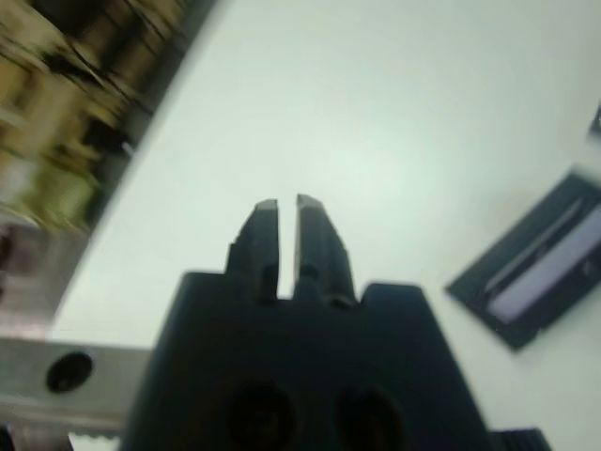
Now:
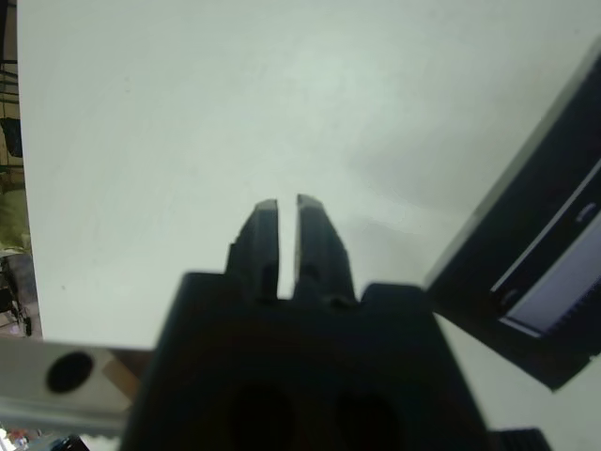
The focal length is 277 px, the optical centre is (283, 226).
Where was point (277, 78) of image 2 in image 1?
[377, 156]
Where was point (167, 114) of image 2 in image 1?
[289, 154]
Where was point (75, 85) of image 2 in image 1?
[221, 116]
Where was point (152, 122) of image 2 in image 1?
[275, 156]
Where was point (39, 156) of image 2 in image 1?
[160, 151]
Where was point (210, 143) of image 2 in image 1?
[315, 179]
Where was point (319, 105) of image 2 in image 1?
[400, 177]
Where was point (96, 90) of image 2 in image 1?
[237, 125]
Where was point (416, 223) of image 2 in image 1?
[444, 257]
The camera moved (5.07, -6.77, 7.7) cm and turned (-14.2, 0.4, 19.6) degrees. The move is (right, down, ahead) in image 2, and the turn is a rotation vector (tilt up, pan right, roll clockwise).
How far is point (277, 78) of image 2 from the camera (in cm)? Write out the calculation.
Same point in image 1: (377, 156)
Lens distortion: small
Corrected for the turn = (377, 156) rotated by (14.2, -0.4, -19.6) degrees = (341, 46)
Shift in x = 341 - 277 = 64 px
Pixels from centre = 341 - 283 = 58 px
Depth = (focal length * move right - pixels from centre * move ahead) / shift = (277 * 5.07 - 58 * 7.7) / 64 = (1404.39 - 446.6) / 64 = 957.79 / 64 = 15.0 cm
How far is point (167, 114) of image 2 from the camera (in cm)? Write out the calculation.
Same point in image 1: (289, 154)
Lens distortion: small
Corrected for the turn = (289, 154) rotated by (14.2, -0.4, -19.6) degrees = (248, 78)
Shift in x = 248 - 167 = 81 px
Pixels from centre = 248 - 283 = -35 px
Depth = (focal length * move right - pixels from centre * move ahead) / shift = (277 * 5.07 - (-35) * 7.7) / 81 = (1404.39 - (-269.5)) / 81 = 1673.89 / 81 = 20.7 cm
